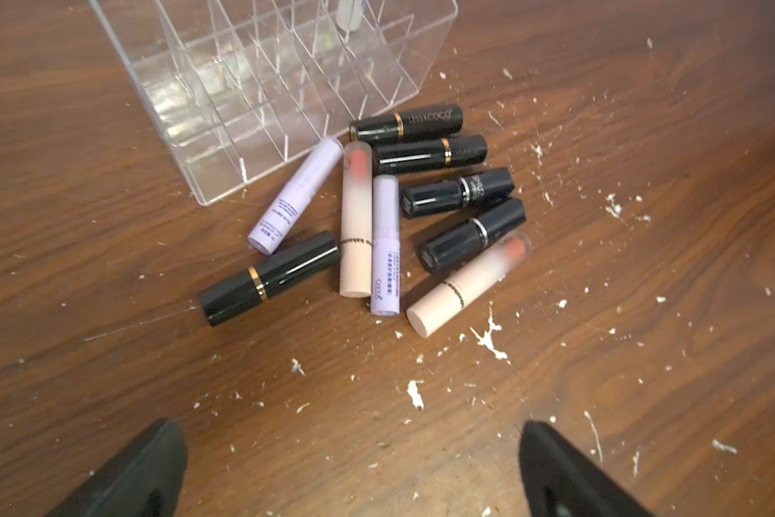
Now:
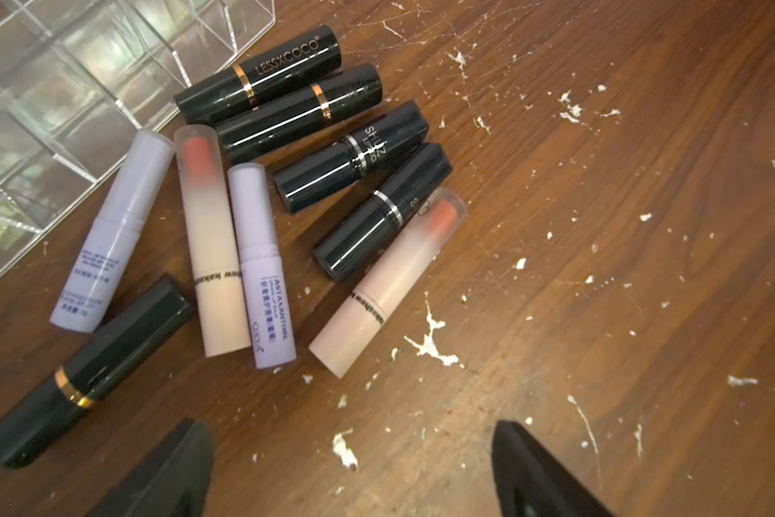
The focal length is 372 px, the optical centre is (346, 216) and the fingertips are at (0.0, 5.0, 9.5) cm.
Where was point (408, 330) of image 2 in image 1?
[474, 324]
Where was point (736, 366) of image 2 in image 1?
[720, 434]
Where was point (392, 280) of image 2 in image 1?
[474, 281]
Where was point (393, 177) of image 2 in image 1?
[485, 213]
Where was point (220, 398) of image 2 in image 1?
[336, 328]
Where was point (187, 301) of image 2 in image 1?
[337, 251]
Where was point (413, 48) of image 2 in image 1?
[507, 134]
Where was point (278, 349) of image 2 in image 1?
[391, 301]
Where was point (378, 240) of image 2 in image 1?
[468, 252]
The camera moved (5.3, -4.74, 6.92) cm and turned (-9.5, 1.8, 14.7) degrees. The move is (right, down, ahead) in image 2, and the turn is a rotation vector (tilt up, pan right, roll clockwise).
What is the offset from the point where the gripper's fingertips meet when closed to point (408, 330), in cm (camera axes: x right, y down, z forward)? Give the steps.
In image 1: (474, 324)
Lens distortion: small
With the camera's turn undone = (474, 324) rotated by (9.5, -1.8, -14.7) degrees = (473, 227)
Shift in y = 227 - 330 = -103 px
Pixels from centre = 227 - 216 = 11 px
Depth = (focal length * move down - pixels from centre * move ahead) / shift = (372 * (-4.74) - 11 * 6.92) / (-103) = (-1763.28 - 76.12) / (-103) = -1839.4 / (-103) = 17.9 cm
Right of the camera ≈ 3.0 cm
Down from the camera ≈ 5.1 cm
From the fingertips = (right, down, depth) - fingertips = (3.0, 5.1, 17.9) - (0.0, 5.0, 9.5) = (3.0, 0.1, 8.4) cm
Between the fingers? no
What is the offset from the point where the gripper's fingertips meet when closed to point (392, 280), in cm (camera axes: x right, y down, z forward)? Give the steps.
In image 1: (474, 281)
Lens distortion: small
With the camera's turn undone = (474, 281) rotated by (9.5, -1.8, -14.7) degrees = (464, 187)
Shift in y = 187 - 280 = -93 px
Pixels from centre = 187 - 216 = -29 px
Depth = (focal length * move down - pixels from centre * move ahead) / shift = (372 * (-4.74) - (-29) * 6.92) / (-93) = (-1763.28 - (-200.68)) / (-93) = -1562.6 / (-93) = 16.8 cm
Right of the camera ≈ 2.1 cm
Down from the camera ≈ 2.7 cm
From the fingertips = (right, down, depth) - fingertips = (2.1, 2.7, 16.8) - (0.0, 5.0, 9.5) = (2.1, -2.3, 7.3) cm
Between the fingers? no
